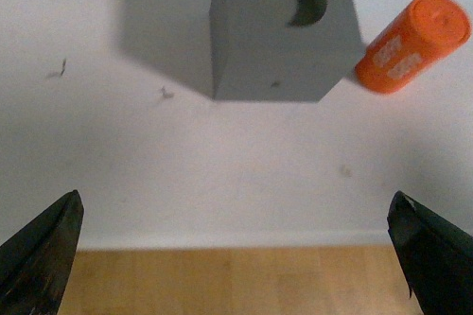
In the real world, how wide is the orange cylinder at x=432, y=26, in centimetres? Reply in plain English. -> The real-world width of the orange cylinder at x=432, y=26 is close to 4.1 cm.
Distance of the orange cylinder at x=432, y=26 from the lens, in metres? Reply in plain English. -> Relative to the camera, the orange cylinder at x=432, y=26 sits at a depth of 0.260 m.
